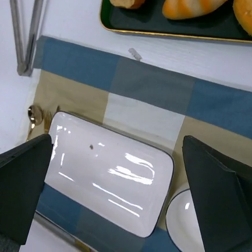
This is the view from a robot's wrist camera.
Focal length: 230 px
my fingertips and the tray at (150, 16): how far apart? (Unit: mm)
308mm.

